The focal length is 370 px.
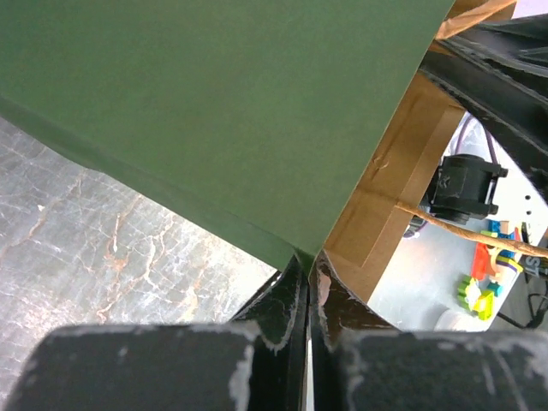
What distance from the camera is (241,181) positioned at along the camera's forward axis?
0.110 meters

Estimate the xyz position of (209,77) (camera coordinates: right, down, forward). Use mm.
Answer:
(-20, -40, 119)

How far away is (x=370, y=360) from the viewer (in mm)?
31

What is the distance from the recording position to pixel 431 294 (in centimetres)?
67.2

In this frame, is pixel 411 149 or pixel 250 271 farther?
pixel 250 271

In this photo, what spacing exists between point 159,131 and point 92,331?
0.093 metres

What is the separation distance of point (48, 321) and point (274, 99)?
0.309 meters

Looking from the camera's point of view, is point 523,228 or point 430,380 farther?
point 523,228

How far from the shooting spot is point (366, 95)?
0.108 meters

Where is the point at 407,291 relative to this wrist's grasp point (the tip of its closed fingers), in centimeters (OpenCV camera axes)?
(21.8, 13.1, 47.4)

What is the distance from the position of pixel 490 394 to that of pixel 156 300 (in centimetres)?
37.8

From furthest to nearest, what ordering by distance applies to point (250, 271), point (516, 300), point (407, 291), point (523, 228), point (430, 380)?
point (516, 300) → point (523, 228) → point (407, 291) → point (250, 271) → point (430, 380)

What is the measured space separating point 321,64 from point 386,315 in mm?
564

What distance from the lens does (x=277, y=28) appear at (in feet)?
0.387

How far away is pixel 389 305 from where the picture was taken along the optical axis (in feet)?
1.962

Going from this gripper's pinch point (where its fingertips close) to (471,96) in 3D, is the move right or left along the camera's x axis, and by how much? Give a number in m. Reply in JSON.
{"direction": "right", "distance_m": 0.074}

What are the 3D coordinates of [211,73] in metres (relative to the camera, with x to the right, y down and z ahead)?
(-0.019, -0.042, 0.119)

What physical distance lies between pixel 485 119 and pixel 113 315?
0.340 meters

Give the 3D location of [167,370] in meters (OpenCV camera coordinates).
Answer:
(-0.009, 0.014, 0.032)

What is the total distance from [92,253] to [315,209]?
0.948 ft

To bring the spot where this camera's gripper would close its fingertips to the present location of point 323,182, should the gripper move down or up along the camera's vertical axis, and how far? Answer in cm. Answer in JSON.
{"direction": "up", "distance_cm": 2.5}

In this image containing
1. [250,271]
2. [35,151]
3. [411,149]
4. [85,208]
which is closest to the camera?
[411,149]

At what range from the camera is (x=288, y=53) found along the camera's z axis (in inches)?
4.54

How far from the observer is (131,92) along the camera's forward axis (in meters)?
0.125

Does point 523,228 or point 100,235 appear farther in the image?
point 523,228

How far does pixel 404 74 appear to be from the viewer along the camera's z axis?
0.108 metres

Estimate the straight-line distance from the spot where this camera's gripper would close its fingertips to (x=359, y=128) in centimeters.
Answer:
6.0
